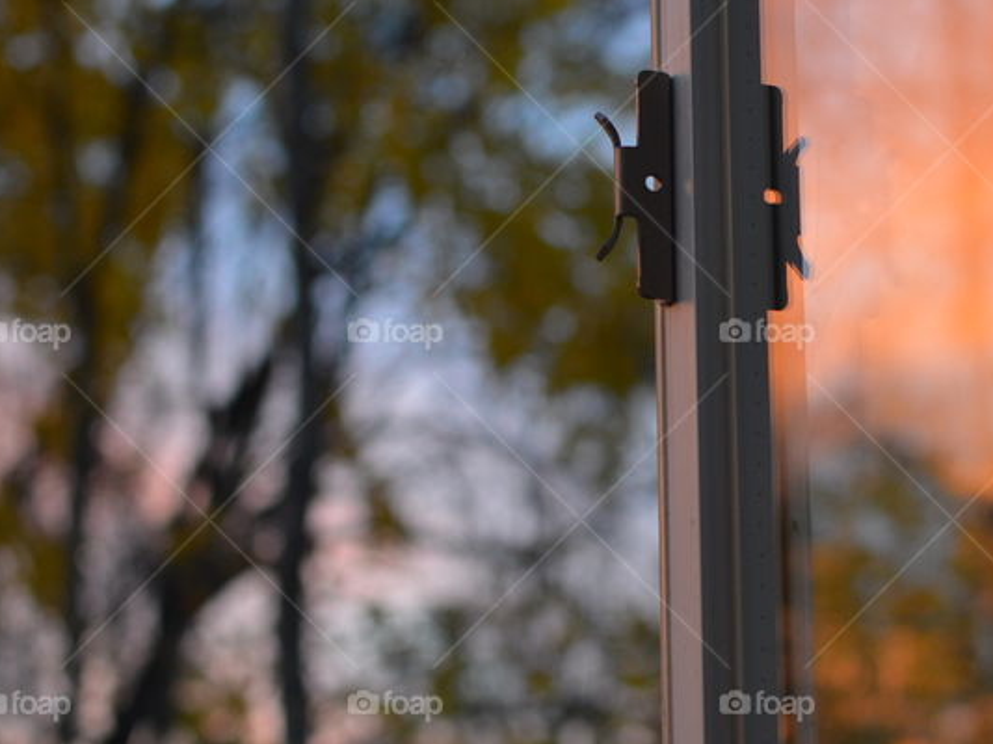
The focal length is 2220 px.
Depth reading at the black latch at (648,186)?
1. 197.2 cm 2. 114.8 cm 3. 66.9 cm
=> 3.
How big is the black latch at (648,186) along its longest side?
1. 1.7 cm 2. 3.5 cm 3. 6.9 cm
=> 3.
